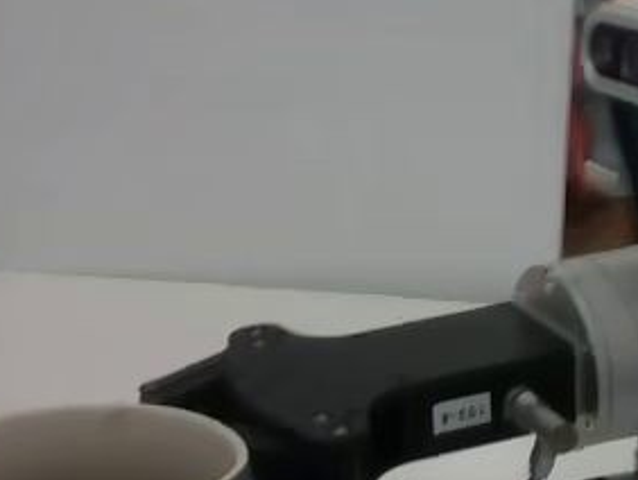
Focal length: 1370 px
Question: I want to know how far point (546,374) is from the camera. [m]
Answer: It's about 0.384 m away.

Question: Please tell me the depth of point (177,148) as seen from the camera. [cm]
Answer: Approximately 86.0 cm.

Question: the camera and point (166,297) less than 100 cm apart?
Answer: yes

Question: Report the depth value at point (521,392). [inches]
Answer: 15.0 in, roughly.

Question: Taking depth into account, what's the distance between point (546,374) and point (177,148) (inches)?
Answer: My estimate is 20.0 in.

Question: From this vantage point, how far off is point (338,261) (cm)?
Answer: It's roughly 85.1 cm from the lens.

